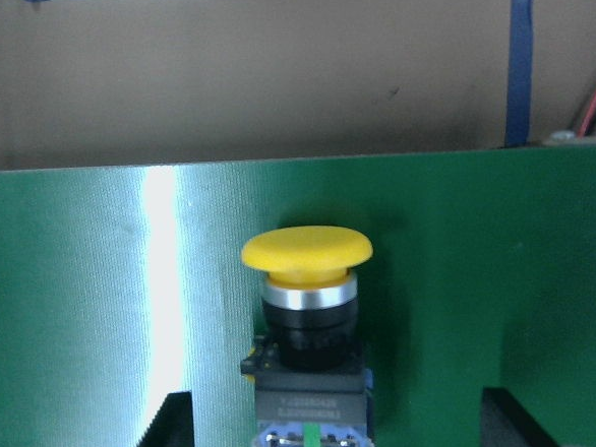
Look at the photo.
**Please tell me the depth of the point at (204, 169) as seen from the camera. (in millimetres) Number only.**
165

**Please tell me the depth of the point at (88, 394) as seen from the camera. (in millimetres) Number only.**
182

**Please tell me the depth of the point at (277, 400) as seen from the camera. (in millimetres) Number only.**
143

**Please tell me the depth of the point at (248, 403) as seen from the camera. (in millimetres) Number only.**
174

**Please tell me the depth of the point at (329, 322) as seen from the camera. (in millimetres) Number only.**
141

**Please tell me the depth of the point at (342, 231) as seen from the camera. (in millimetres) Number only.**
154

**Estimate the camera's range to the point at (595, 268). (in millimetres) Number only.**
153

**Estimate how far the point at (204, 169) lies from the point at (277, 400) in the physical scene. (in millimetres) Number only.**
81

